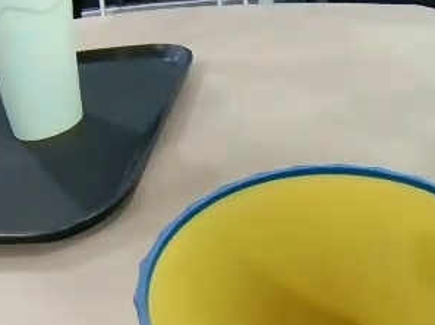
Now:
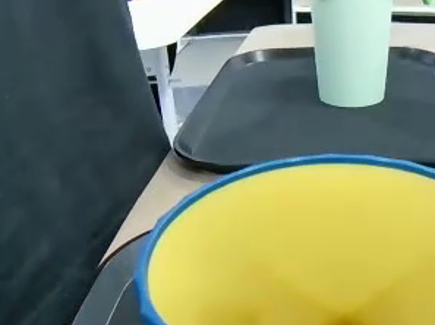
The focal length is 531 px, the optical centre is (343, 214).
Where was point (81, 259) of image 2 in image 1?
out of view
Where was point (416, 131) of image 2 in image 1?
[66, 175]
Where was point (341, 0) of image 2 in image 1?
out of view
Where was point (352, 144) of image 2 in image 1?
out of view
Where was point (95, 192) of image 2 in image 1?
out of view
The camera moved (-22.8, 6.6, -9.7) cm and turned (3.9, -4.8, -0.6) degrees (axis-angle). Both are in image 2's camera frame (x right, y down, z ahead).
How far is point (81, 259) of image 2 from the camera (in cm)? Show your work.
Match in image 1: out of view, so can't triangulate
Estimated depth ≈ 30.2 cm
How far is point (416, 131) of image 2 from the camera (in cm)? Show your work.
Match in image 1: (66, 175)
Lens distortion: too large to triangulate
Estimated depth ≈ 45.0 cm
